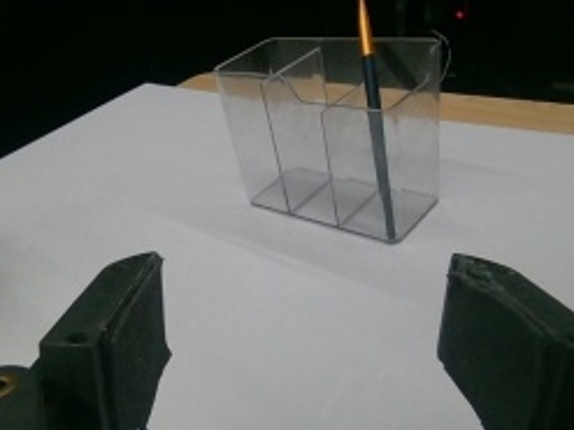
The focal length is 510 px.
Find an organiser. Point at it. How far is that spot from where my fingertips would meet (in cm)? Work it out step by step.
Where the fingertips would meet: pixel (304, 308), depth: about 11.2 cm
Organiser: pixel (335, 129), depth: about 28.0 cm
Forward = object depth - fingertip depth = 28.0 - 11.2 = 16.8 cm
Right of the fingertips: about 3.1 cm
Down from the fingertips: about -8.9 cm
Total distance = sqrt(forward^2 + right^2 + down^2) = sqrt(16.8^2 + 3.1^2 + (-8.9)^2) = 19.3 cm
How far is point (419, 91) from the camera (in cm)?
26.8
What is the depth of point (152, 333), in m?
0.092
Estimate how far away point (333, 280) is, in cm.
29.8
